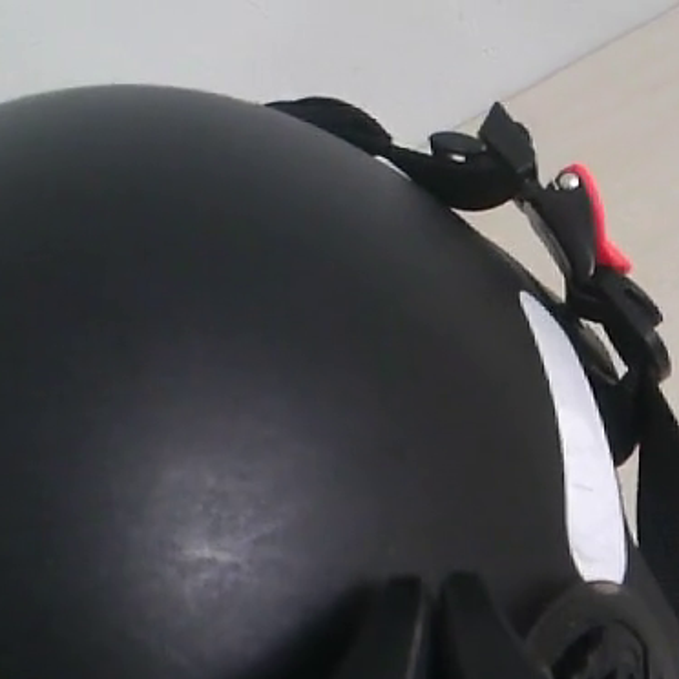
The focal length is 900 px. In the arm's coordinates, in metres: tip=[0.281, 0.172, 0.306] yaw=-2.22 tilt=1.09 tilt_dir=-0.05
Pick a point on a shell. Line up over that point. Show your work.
Shell: pixel (181, 402)
Going straight down, the gripper lands at: (429, 639)
Gap right in the image ~ -0.003 m
Gap up in the image ~ 0.022 m
Image right, in the arm's axes = (cos(yaw), sin(yaw)) = (cos(-2.22), sin(-2.22)) = (-0.605, -0.797)
Image up, in the arm's axes = (-sin(yaw), cos(yaw)) = (0.797, -0.605)
Move = gap right * image right + gap up * image up = -0.003 * (-0.605, -0.797) + 0.022 * (0.797, -0.605) = (0.019, -0.011) m
Goal = tip + move = (0.281, 0.172) + (0.019, -0.011) = (0.300, 0.161) m
Length of the move = sqrt(0.019**2 + (-0.011)**2) = 0.022 m
Lined up before the move (within 0.02 m)? 0.022 >= 0.02, so no
